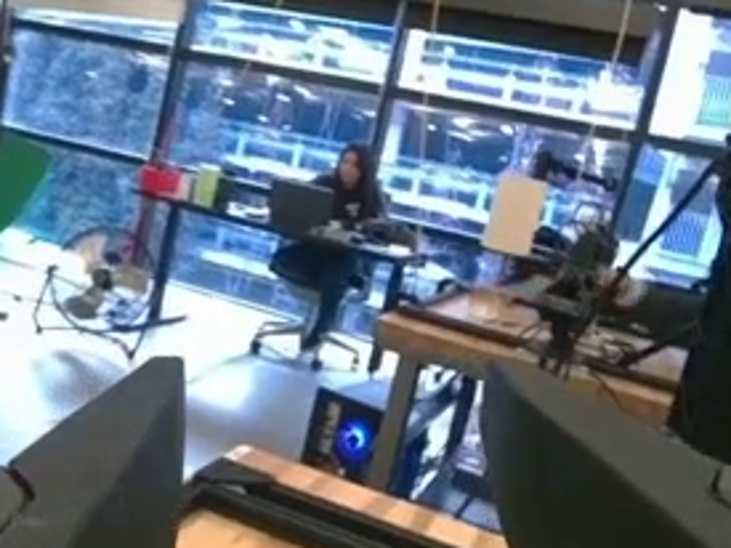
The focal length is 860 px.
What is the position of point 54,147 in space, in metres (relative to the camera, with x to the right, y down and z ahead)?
(-1.869, -0.758, 4.974)

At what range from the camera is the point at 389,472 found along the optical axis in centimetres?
196.9

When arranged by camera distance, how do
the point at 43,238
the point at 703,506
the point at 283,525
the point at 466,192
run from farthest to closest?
1. the point at 43,238
2. the point at 466,192
3. the point at 283,525
4. the point at 703,506

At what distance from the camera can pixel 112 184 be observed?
4876 mm

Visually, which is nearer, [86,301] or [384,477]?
[384,477]

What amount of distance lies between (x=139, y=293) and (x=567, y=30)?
2464 millimetres

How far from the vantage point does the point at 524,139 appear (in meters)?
4.383

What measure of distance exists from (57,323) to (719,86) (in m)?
3.302

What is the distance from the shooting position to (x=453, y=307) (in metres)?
2.213

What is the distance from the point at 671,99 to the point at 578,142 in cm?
44.9

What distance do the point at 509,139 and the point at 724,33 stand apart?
1.056 m

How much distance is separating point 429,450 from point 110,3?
3.538m

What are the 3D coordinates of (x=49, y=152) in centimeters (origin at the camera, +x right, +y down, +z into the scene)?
(-189.3, -72.3, 495.1)

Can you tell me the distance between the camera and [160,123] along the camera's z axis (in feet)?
15.974

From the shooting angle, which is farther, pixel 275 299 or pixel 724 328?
pixel 275 299

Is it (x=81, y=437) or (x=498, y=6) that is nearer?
(x=81, y=437)

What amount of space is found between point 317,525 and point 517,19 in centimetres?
400.4

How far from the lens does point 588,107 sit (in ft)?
14.112

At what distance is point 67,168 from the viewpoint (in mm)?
4952

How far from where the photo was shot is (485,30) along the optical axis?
4.432 meters

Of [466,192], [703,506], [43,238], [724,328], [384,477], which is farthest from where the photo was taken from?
[43,238]

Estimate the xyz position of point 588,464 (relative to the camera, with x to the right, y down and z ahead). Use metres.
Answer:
(0.020, 0.017, 0.082)

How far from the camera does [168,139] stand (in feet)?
15.922
